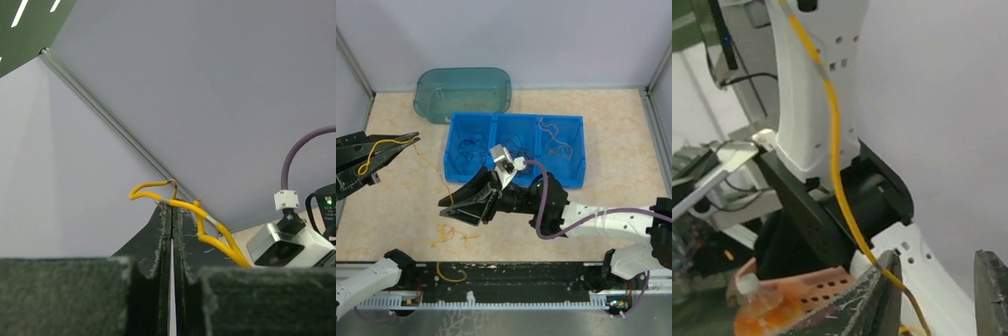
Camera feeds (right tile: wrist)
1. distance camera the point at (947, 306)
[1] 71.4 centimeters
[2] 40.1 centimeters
[2]
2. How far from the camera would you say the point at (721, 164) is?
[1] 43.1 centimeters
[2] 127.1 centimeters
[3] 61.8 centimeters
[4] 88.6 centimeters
[3]
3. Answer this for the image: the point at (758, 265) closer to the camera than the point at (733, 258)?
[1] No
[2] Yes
[2]
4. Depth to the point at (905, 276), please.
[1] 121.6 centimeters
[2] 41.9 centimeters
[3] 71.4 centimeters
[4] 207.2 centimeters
[2]
